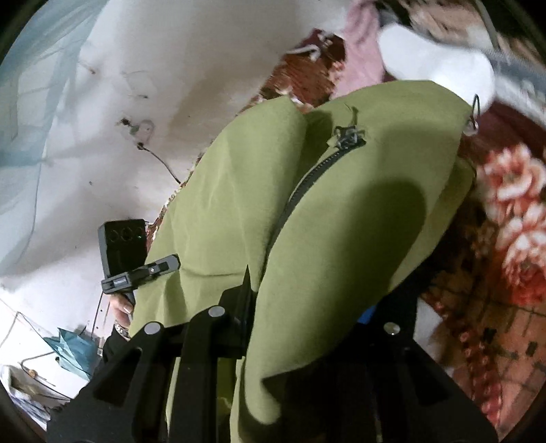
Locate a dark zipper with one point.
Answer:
[307, 181]

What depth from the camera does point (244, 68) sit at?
72.8 cm

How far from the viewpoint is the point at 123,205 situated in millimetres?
1462

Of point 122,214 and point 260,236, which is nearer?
point 260,236

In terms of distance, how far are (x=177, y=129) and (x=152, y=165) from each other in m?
0.341

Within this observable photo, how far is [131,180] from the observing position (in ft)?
4.086

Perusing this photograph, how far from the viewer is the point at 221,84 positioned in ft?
2.579

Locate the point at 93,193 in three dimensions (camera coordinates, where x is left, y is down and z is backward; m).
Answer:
(1.582, -0.252, -1.344)

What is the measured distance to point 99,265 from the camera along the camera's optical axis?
1250mm

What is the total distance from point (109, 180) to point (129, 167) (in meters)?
0.302

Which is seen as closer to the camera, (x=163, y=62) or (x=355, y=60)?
(x=355, y=60)

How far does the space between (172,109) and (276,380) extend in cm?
114.3

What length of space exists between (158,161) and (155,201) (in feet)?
1.354

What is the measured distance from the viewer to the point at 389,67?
0.326 m

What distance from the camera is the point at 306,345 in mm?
69

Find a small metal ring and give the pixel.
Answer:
(476, 112)

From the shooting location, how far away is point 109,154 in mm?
1050

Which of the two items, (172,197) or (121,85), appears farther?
(172,197)

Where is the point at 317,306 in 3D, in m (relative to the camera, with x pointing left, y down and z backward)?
(-0.017, 0.033, -0.076)
